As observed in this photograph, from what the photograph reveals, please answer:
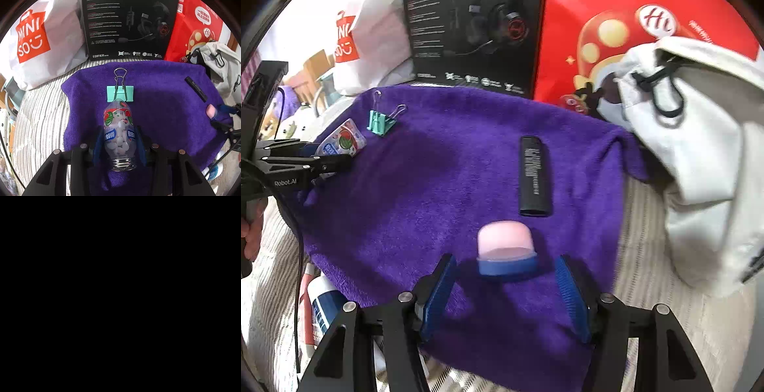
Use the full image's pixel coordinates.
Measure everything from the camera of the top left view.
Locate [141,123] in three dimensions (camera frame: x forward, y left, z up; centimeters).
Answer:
(13.1, -3.2, -2.8)

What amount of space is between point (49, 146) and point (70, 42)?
201 mm

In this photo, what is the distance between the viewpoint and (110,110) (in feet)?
0.34

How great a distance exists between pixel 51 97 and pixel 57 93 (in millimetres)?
18

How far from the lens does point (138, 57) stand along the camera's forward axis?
221mm

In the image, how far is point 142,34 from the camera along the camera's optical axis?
0.535 feet

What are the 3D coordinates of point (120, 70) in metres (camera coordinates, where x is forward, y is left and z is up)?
(0.161, -0.002, 0.061)

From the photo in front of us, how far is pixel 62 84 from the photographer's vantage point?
13.8 cm

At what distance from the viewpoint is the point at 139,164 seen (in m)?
0.10

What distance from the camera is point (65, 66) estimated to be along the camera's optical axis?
6.63 inches

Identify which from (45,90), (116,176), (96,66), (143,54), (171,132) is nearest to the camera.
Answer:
(116,176)

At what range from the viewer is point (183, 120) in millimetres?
133

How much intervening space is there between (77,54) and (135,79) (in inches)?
5.71

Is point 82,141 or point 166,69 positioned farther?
point 166,69

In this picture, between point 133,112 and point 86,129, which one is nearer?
point 86,129

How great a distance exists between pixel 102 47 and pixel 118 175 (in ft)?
0.82

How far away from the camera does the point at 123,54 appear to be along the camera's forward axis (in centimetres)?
21.0
